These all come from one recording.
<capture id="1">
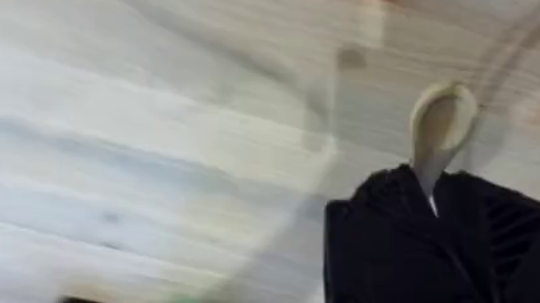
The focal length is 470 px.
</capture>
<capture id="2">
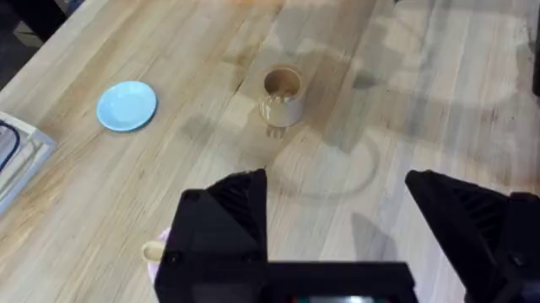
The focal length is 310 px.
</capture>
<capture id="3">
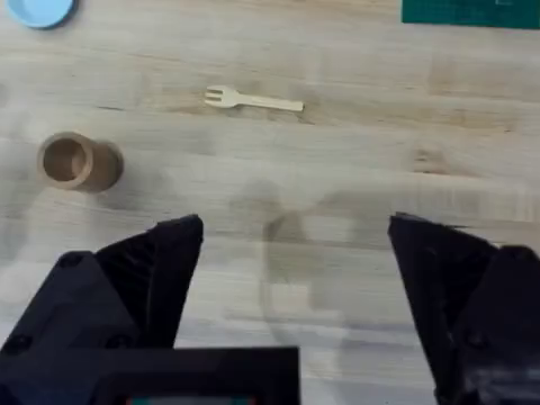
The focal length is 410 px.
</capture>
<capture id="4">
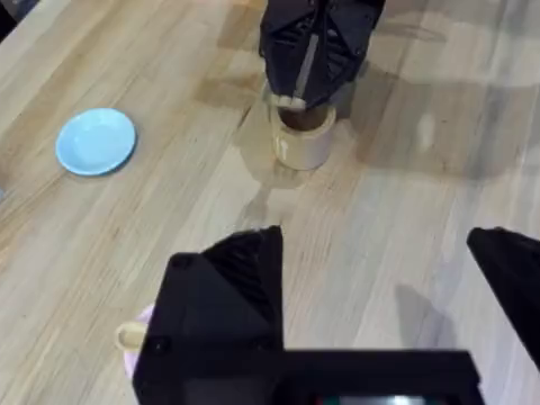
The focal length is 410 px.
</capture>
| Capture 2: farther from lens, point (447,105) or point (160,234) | point (447,105) |
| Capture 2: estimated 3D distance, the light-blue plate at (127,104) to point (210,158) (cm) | 14.4 |
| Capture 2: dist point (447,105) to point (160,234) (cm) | 40.5 |
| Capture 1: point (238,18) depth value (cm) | 27.7 |
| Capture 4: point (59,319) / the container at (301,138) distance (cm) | 26.1 |
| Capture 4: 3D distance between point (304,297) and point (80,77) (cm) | 35.3 |
